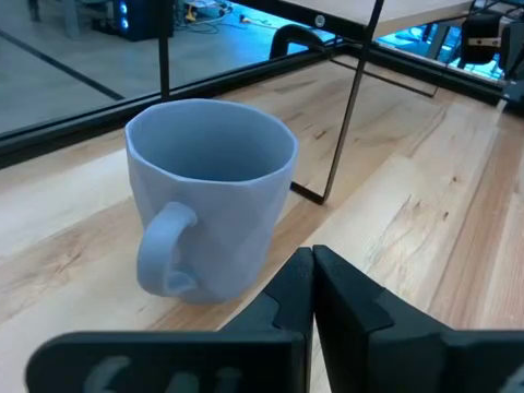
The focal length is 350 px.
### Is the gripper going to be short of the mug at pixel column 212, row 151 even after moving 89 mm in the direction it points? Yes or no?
Yes.

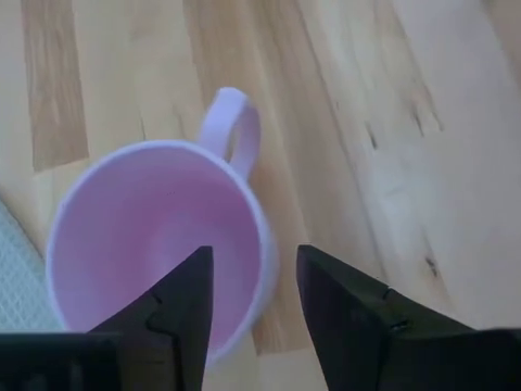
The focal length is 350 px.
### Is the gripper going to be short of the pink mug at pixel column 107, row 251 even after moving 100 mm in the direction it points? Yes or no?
No.

